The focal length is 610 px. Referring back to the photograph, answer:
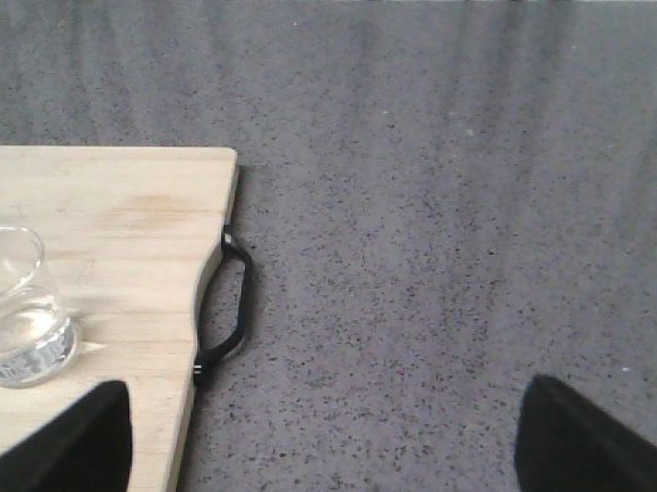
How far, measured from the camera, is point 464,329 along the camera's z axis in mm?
333

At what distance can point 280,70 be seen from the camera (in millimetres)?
567

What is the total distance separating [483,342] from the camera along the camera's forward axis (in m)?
0.327

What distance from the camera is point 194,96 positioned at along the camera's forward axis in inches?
21.01

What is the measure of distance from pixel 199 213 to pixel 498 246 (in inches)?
7.38

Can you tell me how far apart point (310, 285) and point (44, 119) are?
0.291 metres

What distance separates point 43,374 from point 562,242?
30.1 cm

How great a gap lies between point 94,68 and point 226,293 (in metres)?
0.328

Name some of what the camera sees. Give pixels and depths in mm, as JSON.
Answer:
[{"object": "speckled counter", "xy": [469, 216], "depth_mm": 406}]

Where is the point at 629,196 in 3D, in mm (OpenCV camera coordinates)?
(206, -34, 421)

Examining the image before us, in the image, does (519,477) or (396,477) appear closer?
(519,477)

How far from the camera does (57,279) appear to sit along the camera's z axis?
34.2 centimetres

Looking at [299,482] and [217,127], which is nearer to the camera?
[299,482]

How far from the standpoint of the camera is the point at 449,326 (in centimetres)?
33.5

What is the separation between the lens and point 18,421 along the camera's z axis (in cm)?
27.5

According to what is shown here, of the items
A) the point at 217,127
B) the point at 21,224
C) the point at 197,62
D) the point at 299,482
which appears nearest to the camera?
the point at 299,482

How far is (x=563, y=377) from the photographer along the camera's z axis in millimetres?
309

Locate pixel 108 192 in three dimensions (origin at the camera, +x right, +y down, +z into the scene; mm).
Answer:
(-142, -34, 401)
